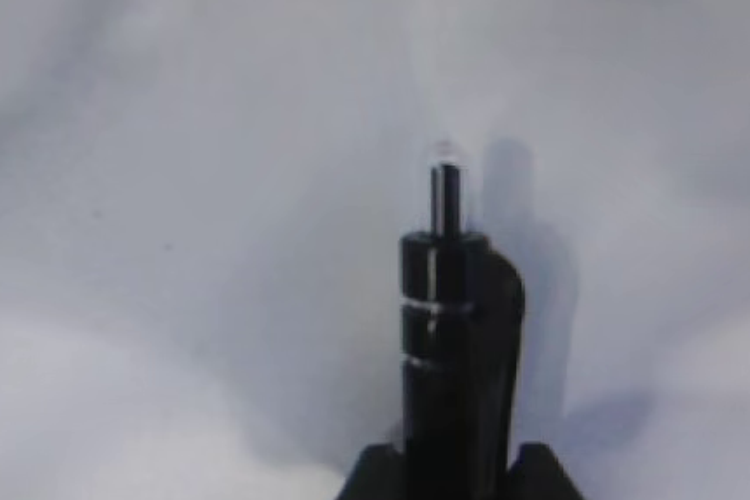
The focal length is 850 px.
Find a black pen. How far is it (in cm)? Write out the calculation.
Pixel: (452, 359)
Edges: (401, 451), (506, 452)
Size in pixels = √((506 − 401)² + (452 − 451)²) = 105 px
True size ≈ 1.4 cm
Distance = focal length × true size ÷ size in pixels = 850 × 1.4 ÷ 105 = 11.3 cm
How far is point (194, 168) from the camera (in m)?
0.120
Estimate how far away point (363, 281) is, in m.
0.125
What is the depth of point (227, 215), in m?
0.122
